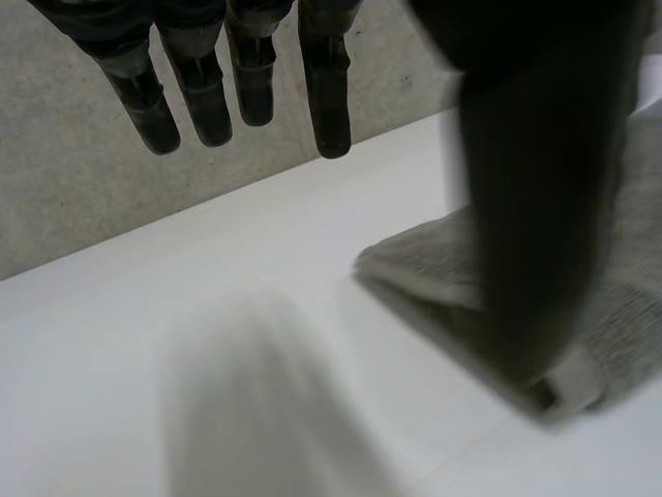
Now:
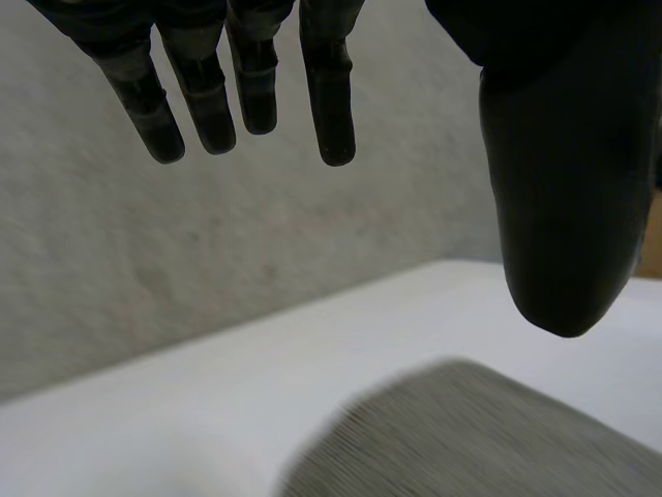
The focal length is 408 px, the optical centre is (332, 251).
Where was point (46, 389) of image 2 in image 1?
[248, 184]
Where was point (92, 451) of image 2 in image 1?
[309, 208]
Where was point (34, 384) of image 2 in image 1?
[240, 180]
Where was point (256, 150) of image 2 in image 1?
out of view
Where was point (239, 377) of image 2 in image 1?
[399, 163]
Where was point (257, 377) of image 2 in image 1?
[415, 161]
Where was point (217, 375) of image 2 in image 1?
[380, 164]
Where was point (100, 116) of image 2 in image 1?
out of view
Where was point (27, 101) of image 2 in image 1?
out of view
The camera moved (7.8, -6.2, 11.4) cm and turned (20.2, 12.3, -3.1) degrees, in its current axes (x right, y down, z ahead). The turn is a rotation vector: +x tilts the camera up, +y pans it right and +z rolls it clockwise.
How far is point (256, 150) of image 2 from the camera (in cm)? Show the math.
Match in image 1: out of view, so can't triangulate
Depth by eye ~ 63.8 cm
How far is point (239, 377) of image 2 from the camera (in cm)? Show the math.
Match in image 1: (399, 163)
Lens distortion: small
Corrected for the turn = (399, 163) rotated by (-20.2, -12.3, 3.1) degrees = (310, 311)
Shift in x = 310 - 239 = 71 px
Pixels from centre = 310 - 332 = -22 px
Depth = (focal length * move right - pixels from centre * move ahead) / shift = (408 * 7.8 - (-22) * 11.4) / 71 = (3182.4 - (-250.8)) / 71 = 3433.2 / 71 = 48.4 cm
